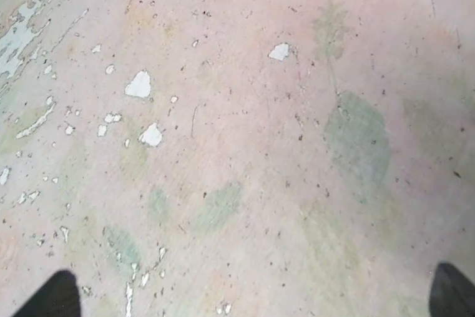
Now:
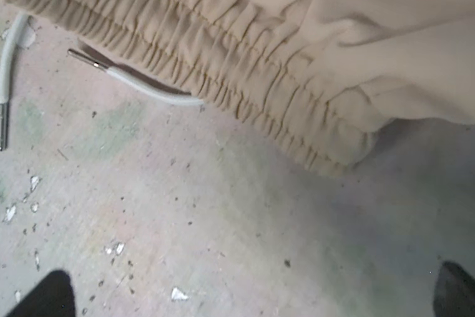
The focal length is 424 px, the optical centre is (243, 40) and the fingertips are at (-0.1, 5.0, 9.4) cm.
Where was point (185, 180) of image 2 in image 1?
[277, 247]
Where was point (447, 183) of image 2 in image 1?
out of view
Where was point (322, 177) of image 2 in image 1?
[393, 240]
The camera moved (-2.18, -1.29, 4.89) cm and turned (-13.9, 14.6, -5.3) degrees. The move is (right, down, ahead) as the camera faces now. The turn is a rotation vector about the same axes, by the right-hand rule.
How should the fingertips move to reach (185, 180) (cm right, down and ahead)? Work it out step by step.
In image 1: (277, 247)
Lens distortion: small, but non-square pixels can throw off triangulation
Depth by eye ≈ 17.7 cm
Right of the camera ≈ -2.5 cm
Down from the camera ≈ 5.5 cm
From the fingertips = (right, down, depth) - fingertips = (-2.5, 5.5, 17.7) - (-0.1, 5.0, 9.4) = (-2.4, 0.5, 8.3) cm
Would the fingertips close on that exact spot? no
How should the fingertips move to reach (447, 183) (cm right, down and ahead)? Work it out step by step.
In image 1: out of view, so can't triangulate
Depth by eye ≈ 16.0 cm
Right of the camera ≈ 7.7 cm
Down from the camera ≈ 5.0 cm
From the fingertips = (right, down, depth) - fingertips = (7.7, 5.0, 16.0) - (-0.1, 5.0, 9.4) = (7.8, 0.0, 6.6) cm
Would the fingertips close on that exact spot? no
